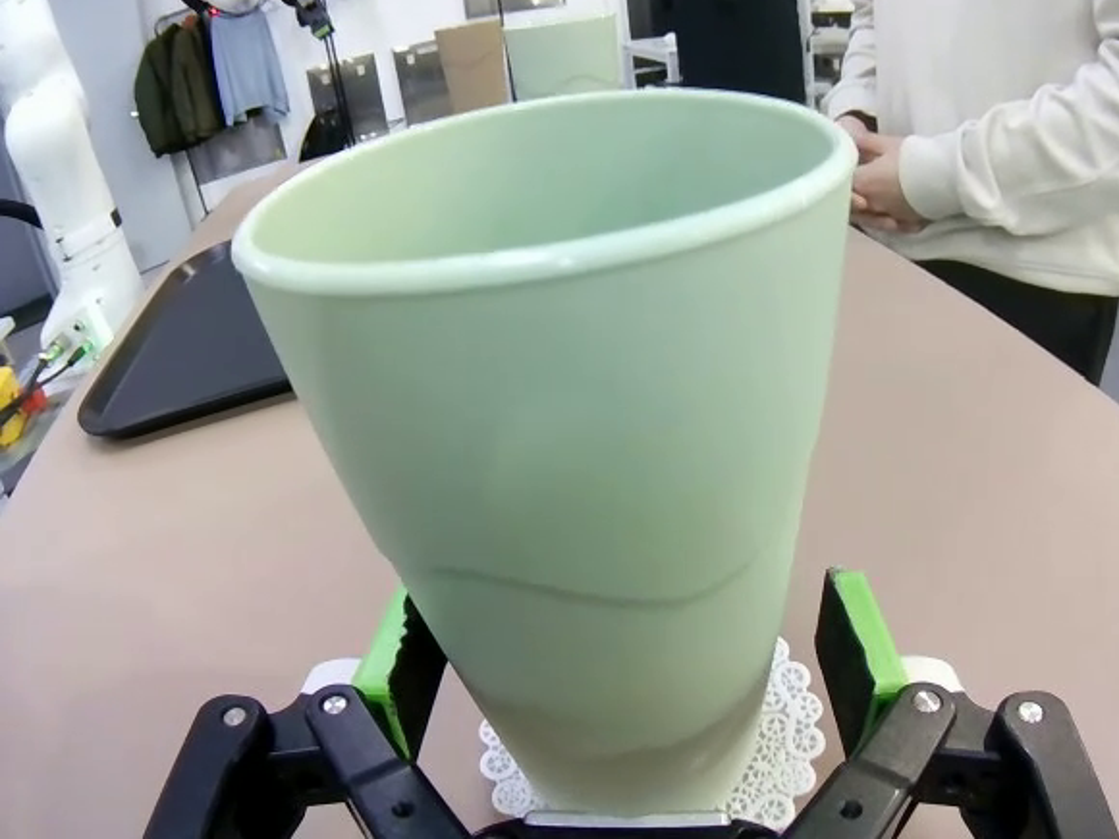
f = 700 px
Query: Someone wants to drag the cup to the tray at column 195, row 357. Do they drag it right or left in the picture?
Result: left
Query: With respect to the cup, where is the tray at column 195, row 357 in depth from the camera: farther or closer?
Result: farther
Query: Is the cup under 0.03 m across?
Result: no
